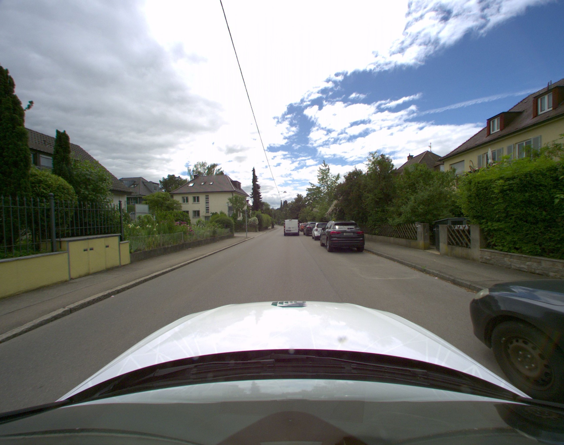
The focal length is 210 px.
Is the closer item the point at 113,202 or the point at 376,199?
the point at 113,202

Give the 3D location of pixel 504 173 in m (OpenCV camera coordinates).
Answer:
(5.47, -1.18, 5.28)

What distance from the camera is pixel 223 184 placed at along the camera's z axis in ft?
133

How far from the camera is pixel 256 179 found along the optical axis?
57.1m

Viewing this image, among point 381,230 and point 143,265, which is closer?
point 143,265

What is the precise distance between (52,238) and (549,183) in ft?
40.3

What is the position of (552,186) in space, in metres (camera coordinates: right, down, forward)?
(5.85, -0.76, 4.63)

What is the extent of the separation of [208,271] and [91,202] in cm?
455

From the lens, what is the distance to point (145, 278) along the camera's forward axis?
5904 millimetres

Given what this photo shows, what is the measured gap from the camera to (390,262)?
25.2 ft

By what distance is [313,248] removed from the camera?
12.0 meters

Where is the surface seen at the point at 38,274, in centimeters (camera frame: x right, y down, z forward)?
(-582, 124, 496)

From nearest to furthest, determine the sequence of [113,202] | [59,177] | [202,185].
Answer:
[59,177] < [113,202] < [202,185]

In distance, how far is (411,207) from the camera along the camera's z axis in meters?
10.7

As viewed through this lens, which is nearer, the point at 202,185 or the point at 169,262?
the point at 169,262

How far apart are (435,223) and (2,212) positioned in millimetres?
14619

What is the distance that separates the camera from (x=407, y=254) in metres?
8.32

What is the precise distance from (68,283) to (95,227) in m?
2.65

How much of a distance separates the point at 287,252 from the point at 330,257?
2285 millimetres

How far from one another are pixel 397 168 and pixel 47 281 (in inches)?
637

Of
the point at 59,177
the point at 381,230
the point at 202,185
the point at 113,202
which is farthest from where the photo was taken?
the point at 202,185

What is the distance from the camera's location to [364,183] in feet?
45.0

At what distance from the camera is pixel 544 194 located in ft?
15.6
